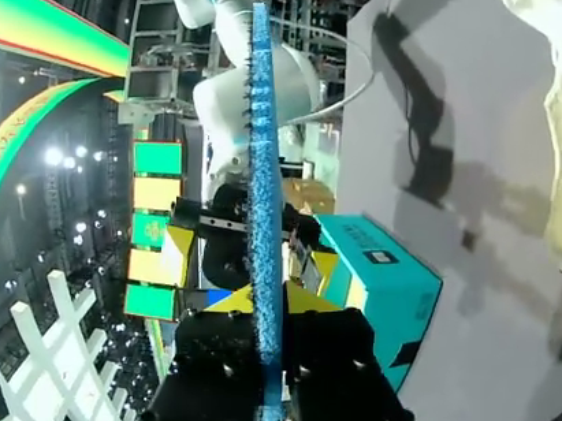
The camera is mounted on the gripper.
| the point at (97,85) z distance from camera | 462 cm. |
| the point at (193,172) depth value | 684 cm. |
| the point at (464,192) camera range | 37 cm. |
